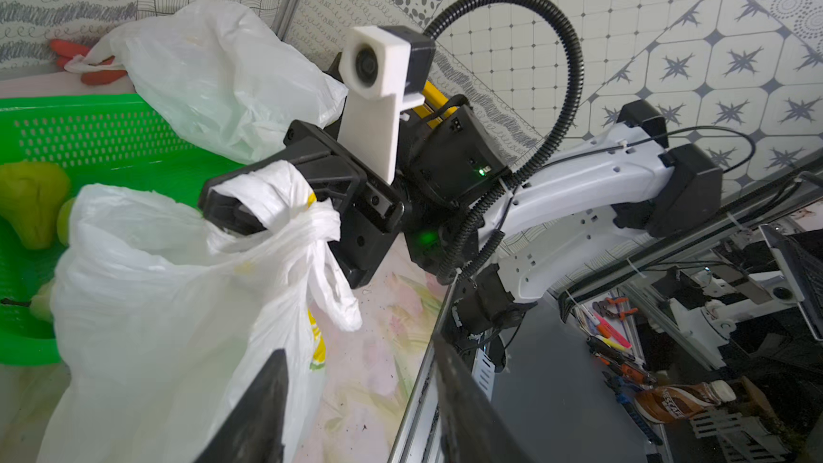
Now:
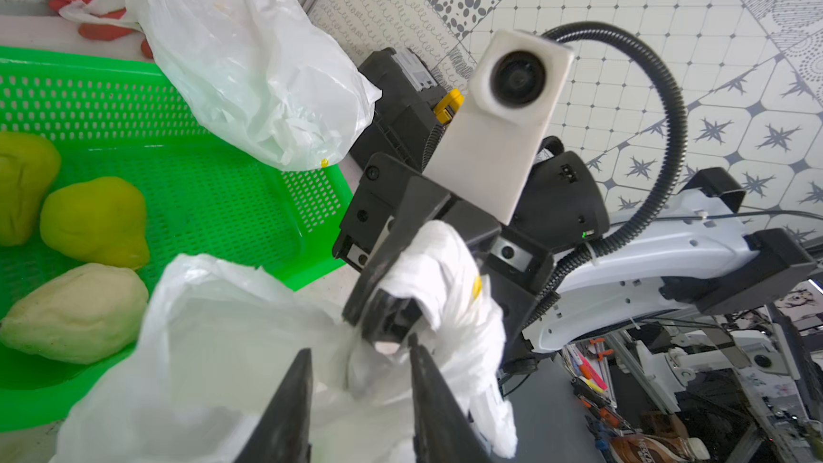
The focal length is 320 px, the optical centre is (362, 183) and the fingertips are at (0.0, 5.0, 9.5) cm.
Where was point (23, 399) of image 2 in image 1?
[45, 343]
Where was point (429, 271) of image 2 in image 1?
[256, 186]
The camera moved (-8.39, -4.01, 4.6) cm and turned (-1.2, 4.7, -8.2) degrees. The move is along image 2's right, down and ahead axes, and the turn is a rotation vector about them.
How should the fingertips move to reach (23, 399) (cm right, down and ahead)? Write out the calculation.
In image 1: (45, 343)
Lens distortion: small
With the camera's turn undone = (45, 343) rotated by (1.2, -4.7, 8.2) degrees = (-30, 297)
Parallax in y = 297 - 399 = -102 px
Pixels from centre = 297 - 183 = 114 px
Depth = (focal length × move down - pixels from centre × move ahead) / parallax = (320 × (-4.01) - 114 × 4.6) / (-102) = (-1283.2 - 524.4) / (-102) = -1807.6 / (-102) = 17.7 cm
Right of the camera ≈ -18.7 cm
Down from the camera ≈ 11.3 cm
From the fingertips = (right, down, depth) - fingertips = (-18.7, 11.3, 17.7) - (0.0, 5.0, 9.5) = (-18.7, 6.3, 8.2) cm
Would the fingertips close on that exact spot? no
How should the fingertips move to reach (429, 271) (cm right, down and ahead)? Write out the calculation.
In image 1: (256, 186)
Lens distortion: small
With the camera's turn undone = (256, 186) rotated by (1.2, -4.7, 8.2) degrees = (227, 162)
Parallax in x = 227 - 429 = -202 px
Pixels from centre = 227 - 362 = -135 px
Depth = (focal length × move right - pixels from centre × move ahead) / parallax = (320 × (-8.39) - (-135) × 4.6) / (-202) = (-2684.8 - (-621)) / (-202) = -2063.8 / (-202) = 10.2 cm
Right of the camera ≈ 2.1 cm
Down from the camera ≈ 2.6 cm
From the fingertips = (right, down, depth) - fingertips = (2.1, 2.6, 10.2) - (0.0, 5.0, 9.5) = (2.1, -2.4, 0.7) cm
Would the fingertips close on that exact spot? no
